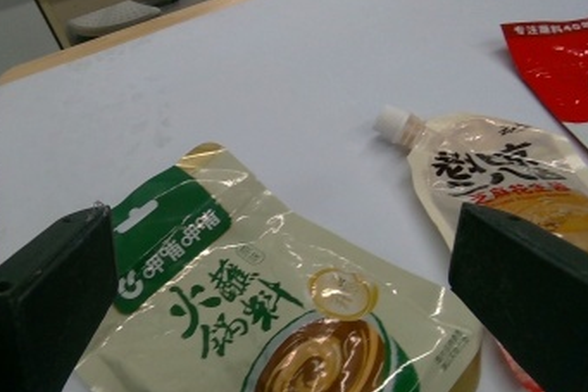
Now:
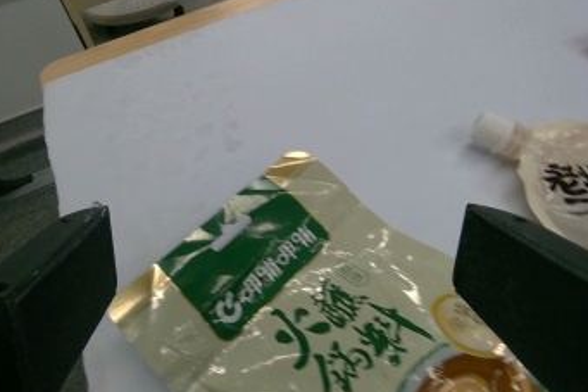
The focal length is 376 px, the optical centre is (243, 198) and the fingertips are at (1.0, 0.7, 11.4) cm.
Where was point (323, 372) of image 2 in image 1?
[205, 339]
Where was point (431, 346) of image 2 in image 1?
[300, 312]
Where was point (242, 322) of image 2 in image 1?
[142, 297]
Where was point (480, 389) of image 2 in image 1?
[331, 346]
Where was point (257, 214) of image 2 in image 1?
[164, 200]
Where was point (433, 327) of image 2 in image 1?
[306, 296]
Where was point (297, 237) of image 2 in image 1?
[201, 220]
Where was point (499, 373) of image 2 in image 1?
[353, 334]
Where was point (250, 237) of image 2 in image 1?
[156, 220]
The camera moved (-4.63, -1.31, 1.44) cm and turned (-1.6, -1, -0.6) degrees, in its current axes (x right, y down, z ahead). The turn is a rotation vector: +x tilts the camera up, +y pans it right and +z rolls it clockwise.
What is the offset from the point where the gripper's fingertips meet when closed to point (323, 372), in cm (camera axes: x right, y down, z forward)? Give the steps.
In image 1: (205, 339)
Lens distortion: small
Without the rotation = (205, 339) rotated by (1.6, 1, 0.6) degrees = (211, 327)
Shift in x = 211 - 323 = -112 px
Pixels from centre = 211 - 243 = -32 px
Depth = (focal length * move right - pixels from centre * move ahead) / shift = (376 * (-4.63) - (-32) * 1.44) / (-112) = (-1740.88 - (-46.08)) / (-112) = -1694.8 / (-112) = 15.1 cm
Right of the camera = (x - centre x) * depth / focal length = (323 - 243) * 15.1 / 376 = 3.2 cm
Down from the camera = (y - centre y) * depth / focal length = (372 - 198) * 15.1 / 376 = 7.0 cm
Offset = (right, down, depth) - fingertips = (3.2, 7.0, 15.1) - (1.0, 0.7, 11.4) = (2.2, 6.3, 3.7) cm
Would closing now pinch that exact spot? no
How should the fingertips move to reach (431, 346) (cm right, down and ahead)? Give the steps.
In image 1: (300, 312)
Lens distortion: small
Without the rotation = (300, 312) rotated by (1.6, 1, 0.6) degrees = (305, 302)
Shift in x = 305 - 431 = -126 px
Pixels from centre = 305 - 243 = 62 px
Depth = (focal length * move right - pixels from centre * move ahead) / shift = (376 * (-4.63) - 62 * 1.44) / (-126) = (-1740.88 - 89.28) / (-126) = -1830.16 / (-126) = 14.5 cm
Right of the camera = (x - centre x) * depth / focal length = (431 - 243) * 14.5 / 376 = 7.2 cm
Down from the camera = (y - centre y) * depth / focal length = (346 - 198) * 14.5 / 376 = 5.7 cm
Offset = (right, down, depth) - fingertips = (7.2, 5.7, 14.5) - (1.0, 0.7, 11.4) = (6.2, 5.0, 3.1) cm
Would closing now pinch that exact spot? no
